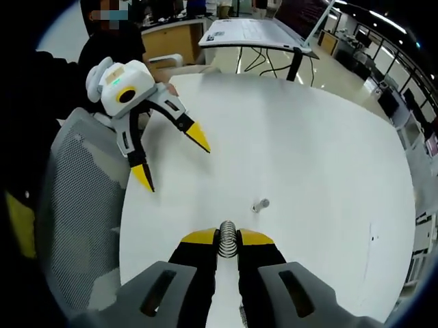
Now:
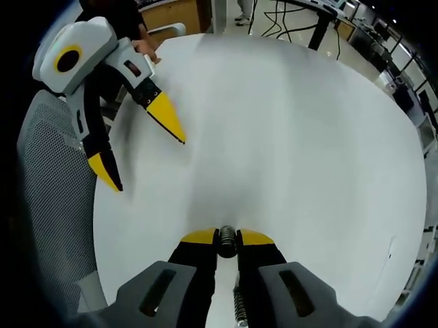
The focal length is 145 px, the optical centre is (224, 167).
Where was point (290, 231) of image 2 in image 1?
[273, 213]
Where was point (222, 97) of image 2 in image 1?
[222, 128]
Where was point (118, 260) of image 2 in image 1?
[144, 249]
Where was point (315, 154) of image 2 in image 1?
[287, 162]
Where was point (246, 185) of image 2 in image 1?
[241, 184]
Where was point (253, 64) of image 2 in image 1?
[243, 101]
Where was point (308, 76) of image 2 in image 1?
[284, 106]
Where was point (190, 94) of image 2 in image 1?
[200, 126]
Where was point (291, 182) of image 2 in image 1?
[270, 182]
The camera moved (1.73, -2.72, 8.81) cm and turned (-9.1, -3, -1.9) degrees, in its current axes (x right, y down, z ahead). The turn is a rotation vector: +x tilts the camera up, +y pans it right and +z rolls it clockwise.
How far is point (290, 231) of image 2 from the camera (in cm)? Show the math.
In image 1: (273, 213)
Lens distortion: too large to triangulate
Depth by eye ≈ 13.8 cm
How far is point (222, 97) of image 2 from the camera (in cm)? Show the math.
In image 1: (222, 128)
Lens distortion: too large to triangulate
Depth by eye ≈ 18.1 cm
